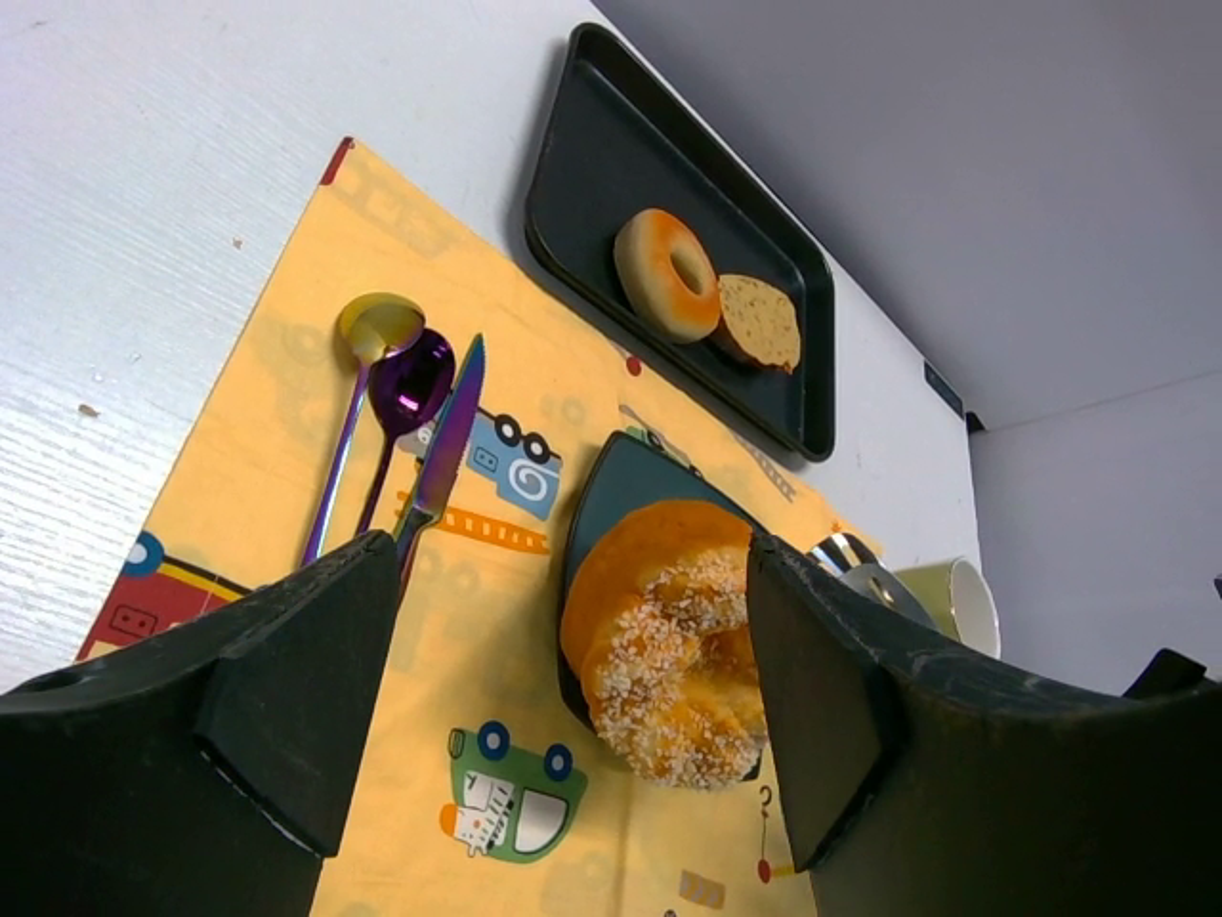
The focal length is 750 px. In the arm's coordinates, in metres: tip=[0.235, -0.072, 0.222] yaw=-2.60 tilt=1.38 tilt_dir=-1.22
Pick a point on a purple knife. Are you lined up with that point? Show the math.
Purple knife: at (443, 449)
Spot straight below the gripper: (197, 666)
Gap right in the picture ≈ 0.094 m
Gap up in the picture ≈ 0.120 m
Picture right, in the arm's axes = (cos(yaw), sin(yaw)) = (cos(-2.60), sin(-2.60)) = (-0.857, -0.516)
Picture up, in the arm's axes = (-sin(yaw), cos(yaw)) = (0.516, -0.857)
Move = gap right × picture right + gap up × picture up = 0.094 × (-0.857, -0.516) + 0.120 × (0.516, -0.857) = (-0.019, -0.151) m
New position = tip + move = (0.235, -0.072) + (-0.019, -0.151) = (0.216, -0.223) m
Distance to move = √((-0.019)² + (-0.151)²) = 0.152 m
Lined up (within 0.02 m)? 0.152 ≥ 0.02, so no
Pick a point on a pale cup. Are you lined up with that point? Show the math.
Pale cup: at (949, 602)
Spot straight below the gripper: (197, 666)
Gap right in the picture ≈ 0.430 m
Gap up in the picture ≈ 0.076 m
Picture right, in the arm's axes = (cos(yaw), sin(yaw)) = (cos(-2.60), sin(-2.60)) = (-0.857, -0.516)
Picture up, in the arm's axes = (-sin(yaw), cos(yaw)) = (0.516, -0.857)
Move = gap right × picture right + gap up × picture up = 0.430 × (-0.857, -0.516) + 0.076 × (0.516, -0.857) = (-0.329, -0.287) m
New position = tip + move = (0.235, -0.072) + (-0.329, -0.287) = (-0.094, -0.359) m
Distance to move = √((-0.329)² + (-0.287)²) = 0.437 m
Lined up (within 0.02 m)? 0.437 ≥ 0.02, so no
